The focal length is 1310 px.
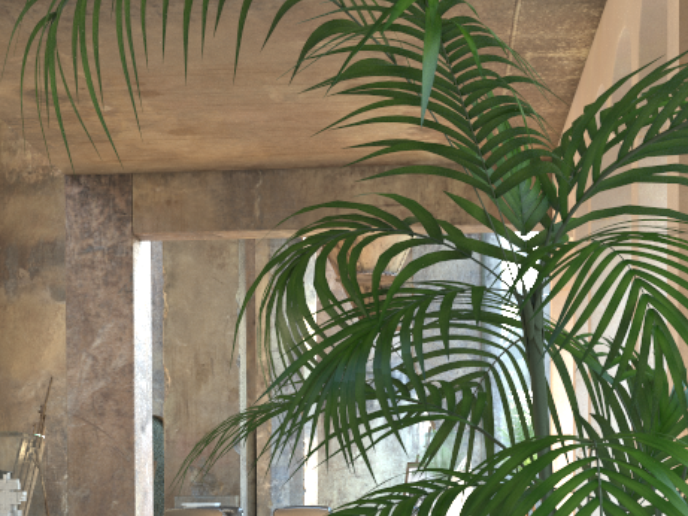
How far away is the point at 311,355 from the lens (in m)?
1.86

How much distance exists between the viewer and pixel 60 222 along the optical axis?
84.8ft

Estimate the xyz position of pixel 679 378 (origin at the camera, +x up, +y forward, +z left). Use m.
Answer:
(-0.14, 1.52, -0.39)

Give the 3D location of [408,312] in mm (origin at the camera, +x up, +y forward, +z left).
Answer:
(-75, 1837, -89)

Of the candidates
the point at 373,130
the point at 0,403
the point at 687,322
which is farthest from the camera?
the point at 0,403

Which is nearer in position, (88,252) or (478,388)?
(478,388)

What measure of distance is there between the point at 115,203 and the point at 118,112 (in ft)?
6.17

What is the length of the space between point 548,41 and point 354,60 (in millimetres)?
1257

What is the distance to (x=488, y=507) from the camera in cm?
149

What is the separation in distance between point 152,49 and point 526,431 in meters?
6.77

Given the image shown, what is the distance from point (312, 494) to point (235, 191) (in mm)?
11195

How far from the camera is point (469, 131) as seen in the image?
1732 mm

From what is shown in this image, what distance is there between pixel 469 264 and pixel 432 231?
1611 centimetres

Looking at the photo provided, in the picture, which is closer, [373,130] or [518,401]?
[518,401]

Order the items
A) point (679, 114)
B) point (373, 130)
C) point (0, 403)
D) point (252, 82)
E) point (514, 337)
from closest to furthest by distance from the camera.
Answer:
point (679, 114) → point (252, 82) → point (373, 130) → point (0, 403) → point (514, 337)

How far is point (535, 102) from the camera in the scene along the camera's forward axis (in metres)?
9.99

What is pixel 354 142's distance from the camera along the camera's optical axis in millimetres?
11002

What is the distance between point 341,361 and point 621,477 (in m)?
0.49

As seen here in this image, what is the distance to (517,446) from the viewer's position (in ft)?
5.33

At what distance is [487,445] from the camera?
8.17 feet

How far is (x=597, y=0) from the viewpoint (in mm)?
8079

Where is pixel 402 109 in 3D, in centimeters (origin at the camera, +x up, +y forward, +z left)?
(106, 1013, -43)

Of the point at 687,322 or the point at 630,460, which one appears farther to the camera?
the point at 630,460
